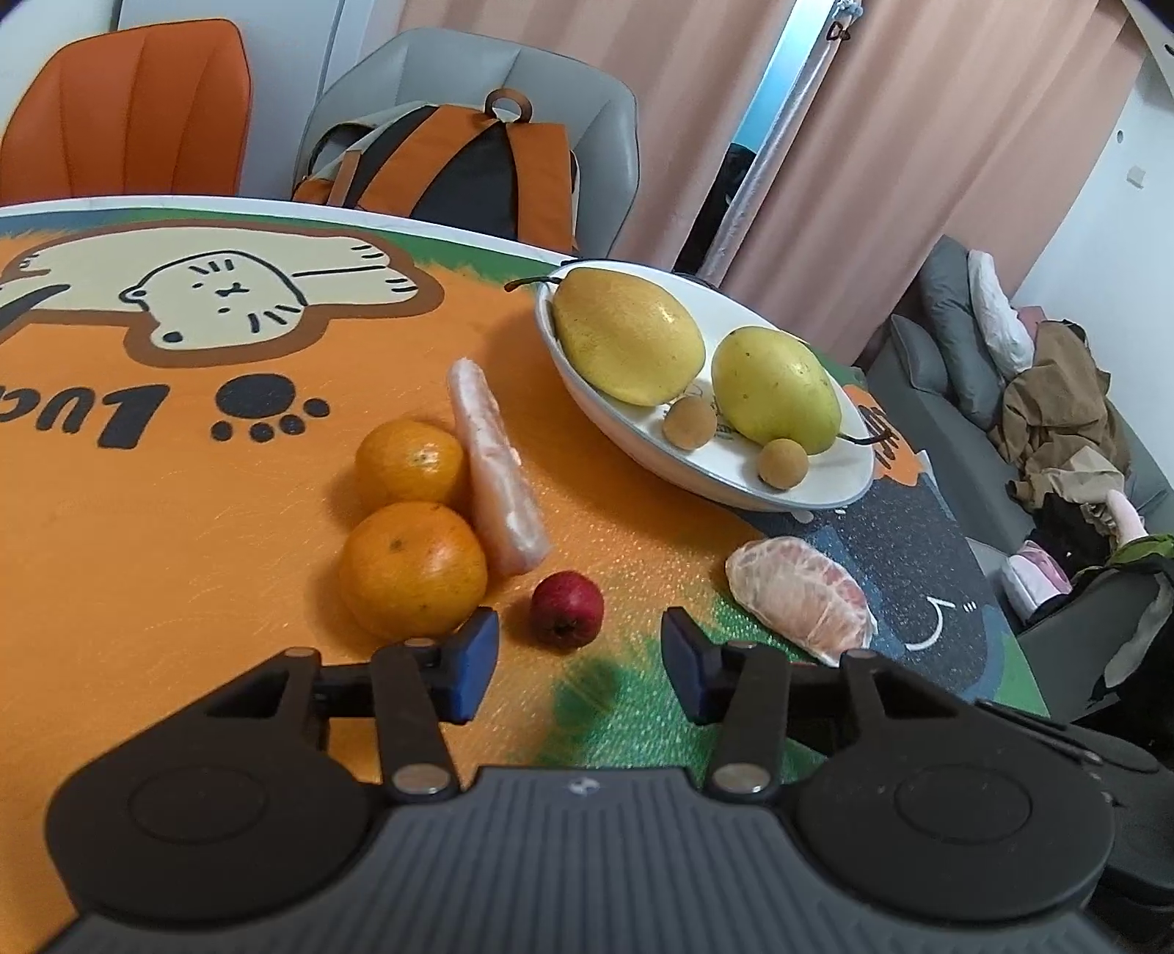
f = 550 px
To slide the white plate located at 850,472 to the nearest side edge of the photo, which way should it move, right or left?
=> right
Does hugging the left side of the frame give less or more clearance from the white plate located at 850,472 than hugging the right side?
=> more
